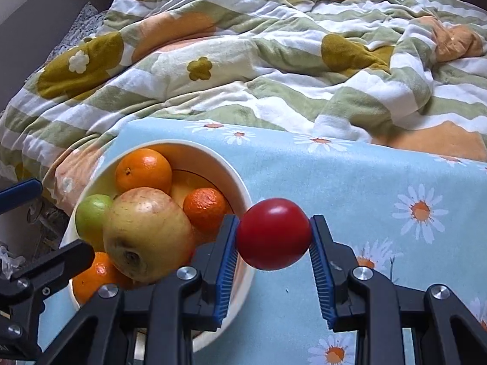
How far from the camera would you say the striped flowered quilt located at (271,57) is (cm)? Round it.

60 cm.

Before I do anything, I need to know how wide the red tomato is. Measure in cm. Round it.

3 cm.

So how far is the red tomato located at (274,240) from the bowl located at (243,195) (cm)? Round it.

10 cm.

I need to know which of the red tomato and the bowl is farther from the camera.

The bowl.

